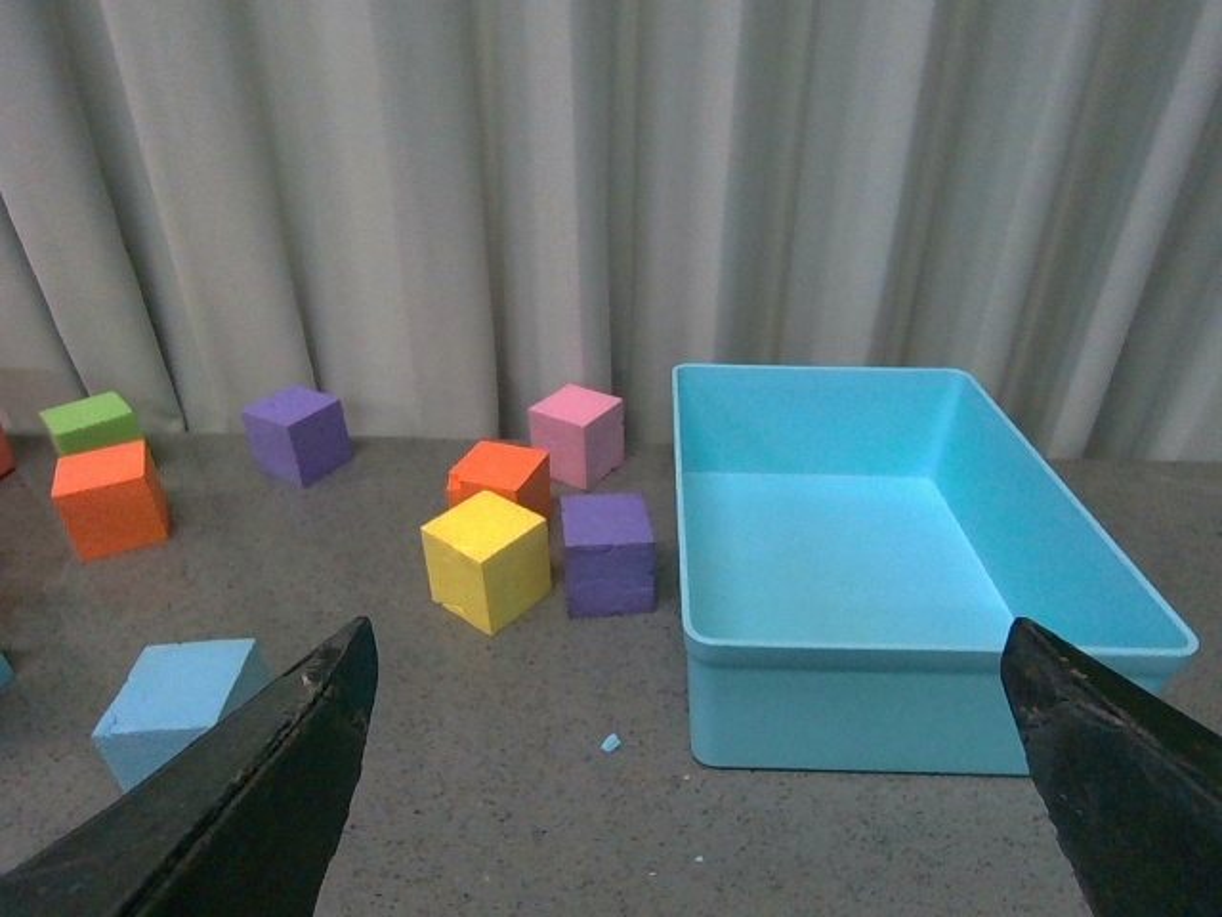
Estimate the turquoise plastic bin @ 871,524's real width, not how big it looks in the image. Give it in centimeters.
About 27.9 centimeters.

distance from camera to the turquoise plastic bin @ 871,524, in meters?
About 0.600 meters.

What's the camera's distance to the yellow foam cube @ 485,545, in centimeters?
About 47.5 centimeters.

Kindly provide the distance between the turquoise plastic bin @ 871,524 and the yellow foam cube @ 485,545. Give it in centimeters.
About 31.0 centimeters.

